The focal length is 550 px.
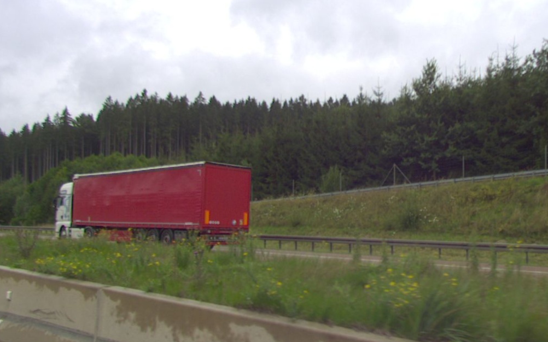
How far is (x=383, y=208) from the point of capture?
34.1 metres

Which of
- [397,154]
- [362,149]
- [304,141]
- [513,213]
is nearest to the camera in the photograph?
[513,213]

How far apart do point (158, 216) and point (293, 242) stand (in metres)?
7.35

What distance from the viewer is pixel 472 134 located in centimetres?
3974

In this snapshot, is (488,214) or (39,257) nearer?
(39,257)

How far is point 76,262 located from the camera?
309 inches

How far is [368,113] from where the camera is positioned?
48578mm

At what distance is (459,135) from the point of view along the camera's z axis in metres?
41.5

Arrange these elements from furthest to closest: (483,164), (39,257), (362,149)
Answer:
1. (362,149)
2. (483,164)
3. (39,257)

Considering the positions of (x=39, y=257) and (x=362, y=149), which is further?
(x=362, y=149)

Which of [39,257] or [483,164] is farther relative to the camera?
[483,164]

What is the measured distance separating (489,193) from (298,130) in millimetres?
28339

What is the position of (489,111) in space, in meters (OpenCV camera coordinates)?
(16.13, -4.44, 39.36)

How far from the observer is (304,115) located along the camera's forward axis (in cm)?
5601

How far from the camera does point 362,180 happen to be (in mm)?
47869

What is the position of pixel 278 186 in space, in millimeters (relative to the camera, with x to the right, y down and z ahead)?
(230, 655, 24711)

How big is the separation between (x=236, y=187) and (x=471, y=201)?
47.8 ft

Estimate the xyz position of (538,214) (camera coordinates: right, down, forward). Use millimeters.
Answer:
(13159, 2101, 25583)

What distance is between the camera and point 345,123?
195ft

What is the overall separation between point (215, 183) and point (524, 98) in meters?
26.3

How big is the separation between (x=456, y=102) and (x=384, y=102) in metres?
7.42

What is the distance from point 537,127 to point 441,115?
8312 mm

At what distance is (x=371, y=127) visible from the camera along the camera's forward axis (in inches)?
1898
